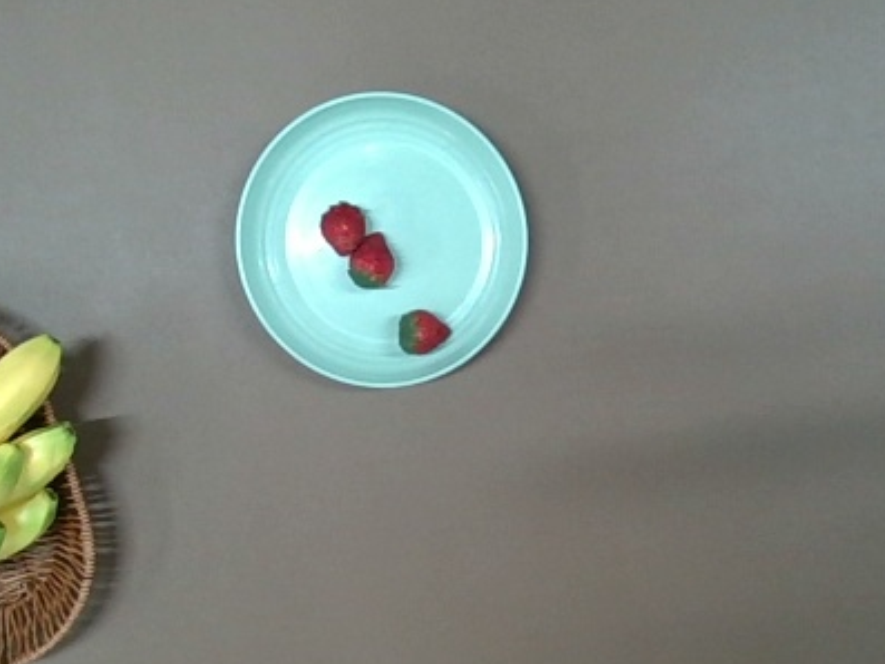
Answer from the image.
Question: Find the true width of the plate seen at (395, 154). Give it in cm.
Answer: That'd be about 19.8 cm.

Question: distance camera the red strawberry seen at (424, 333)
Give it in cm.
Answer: The red strawberry seen at (424, 333) sits about 59.4 cm away.

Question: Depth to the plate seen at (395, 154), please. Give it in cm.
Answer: Looks like 59.7 cm.

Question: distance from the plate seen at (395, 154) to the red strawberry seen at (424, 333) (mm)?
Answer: Best guess: 125 mm.

